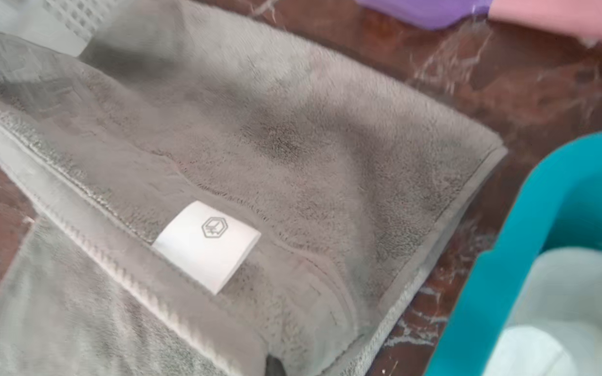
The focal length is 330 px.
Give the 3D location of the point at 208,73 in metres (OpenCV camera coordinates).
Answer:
(-0.093, -0.106, 0.313)

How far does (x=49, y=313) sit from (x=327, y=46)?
0.367m

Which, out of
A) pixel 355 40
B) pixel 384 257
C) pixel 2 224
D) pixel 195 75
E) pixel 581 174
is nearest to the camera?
pixel 581 174

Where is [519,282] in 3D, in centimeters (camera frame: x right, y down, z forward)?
(8.1, 3.3, 13.8)

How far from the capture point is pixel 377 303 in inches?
9.43

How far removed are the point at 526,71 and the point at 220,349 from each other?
27.5 centimetres

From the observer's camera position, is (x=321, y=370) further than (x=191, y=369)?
No

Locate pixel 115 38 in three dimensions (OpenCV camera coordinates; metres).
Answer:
(-0.219, -0.165, 0.357)

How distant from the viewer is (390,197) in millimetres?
253

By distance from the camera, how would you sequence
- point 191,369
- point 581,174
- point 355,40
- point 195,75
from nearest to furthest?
point 581,174, point 191,369, point 355,40, point 195,75

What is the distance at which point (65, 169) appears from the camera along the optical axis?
0.145 m

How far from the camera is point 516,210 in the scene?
0.145m

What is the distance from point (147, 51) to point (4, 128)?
210 millimetres

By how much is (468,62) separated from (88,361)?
0.404m

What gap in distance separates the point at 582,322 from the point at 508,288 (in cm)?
5.1

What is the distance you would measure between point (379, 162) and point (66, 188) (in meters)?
0.207

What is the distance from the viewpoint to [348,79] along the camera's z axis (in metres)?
0.280

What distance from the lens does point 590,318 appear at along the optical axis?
0.524 ft

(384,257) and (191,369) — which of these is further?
(191,369)

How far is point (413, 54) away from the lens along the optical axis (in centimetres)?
27.8

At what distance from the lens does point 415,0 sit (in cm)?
27.3

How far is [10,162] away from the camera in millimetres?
153

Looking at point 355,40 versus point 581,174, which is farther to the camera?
point 355,40
